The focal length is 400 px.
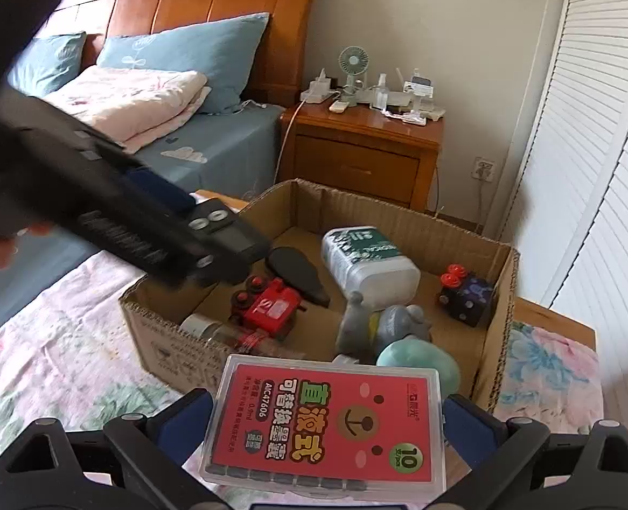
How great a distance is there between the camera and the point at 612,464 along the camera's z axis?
0.202ft

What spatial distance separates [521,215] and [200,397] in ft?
4.343

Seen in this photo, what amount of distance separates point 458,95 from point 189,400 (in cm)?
145.4

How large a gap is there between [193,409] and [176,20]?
157.3 cm

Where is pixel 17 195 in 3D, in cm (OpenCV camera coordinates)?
(-10.3, -2.4, 11.1)

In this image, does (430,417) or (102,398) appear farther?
(102,398)

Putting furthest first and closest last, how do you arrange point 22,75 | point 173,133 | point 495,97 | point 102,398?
point 22,75 > point 495,97 > point 173,133 > point 102,398

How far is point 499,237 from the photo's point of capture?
1.455 meters

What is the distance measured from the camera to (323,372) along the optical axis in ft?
0.476

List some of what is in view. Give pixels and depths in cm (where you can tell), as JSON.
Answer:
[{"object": "cube", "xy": [466, 298], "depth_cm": 33.6}, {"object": "toy truck", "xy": [270, 306], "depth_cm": 30.5}, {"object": "nightstand", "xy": [364, 150], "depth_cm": 112.9}, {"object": "card case", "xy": [329, 427], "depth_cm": 12.8}, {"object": "cardboard box", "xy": [496, 333]}, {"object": "bottle", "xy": [369, 260], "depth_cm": 34.3}]

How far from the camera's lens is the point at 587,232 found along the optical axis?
24.49 inches

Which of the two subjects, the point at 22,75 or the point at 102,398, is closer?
the point at 102,398

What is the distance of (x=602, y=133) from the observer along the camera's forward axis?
0.643 metres

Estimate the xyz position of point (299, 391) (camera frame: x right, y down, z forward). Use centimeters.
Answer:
(-0.5, 4.9, 13.9)

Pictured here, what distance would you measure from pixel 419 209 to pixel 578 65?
2.155ft

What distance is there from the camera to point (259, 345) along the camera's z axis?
0.840 feet

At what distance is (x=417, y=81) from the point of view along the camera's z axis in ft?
3.741

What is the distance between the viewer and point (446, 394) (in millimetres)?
239
